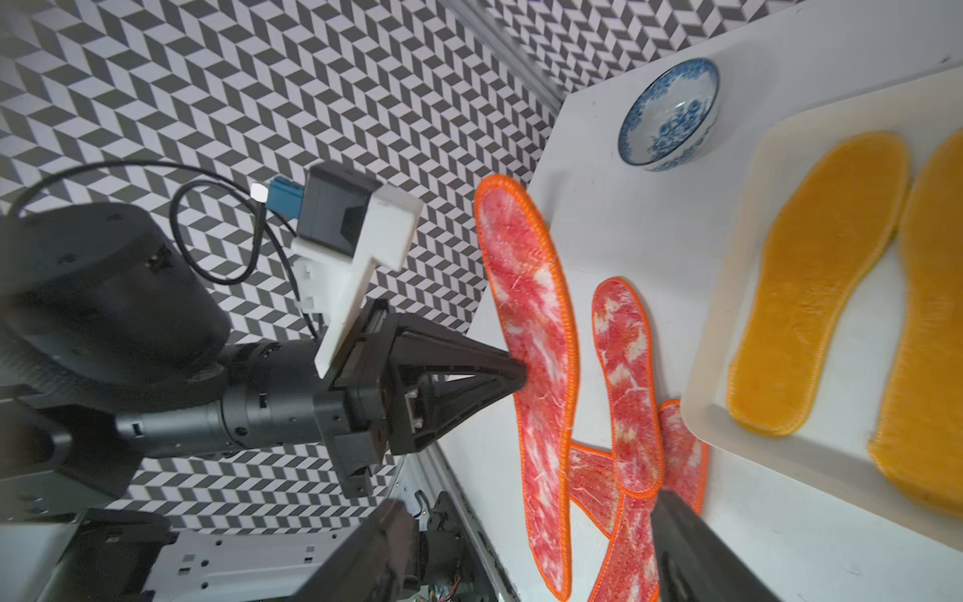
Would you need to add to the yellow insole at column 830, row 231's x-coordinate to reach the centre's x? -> No
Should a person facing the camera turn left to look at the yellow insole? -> Yes
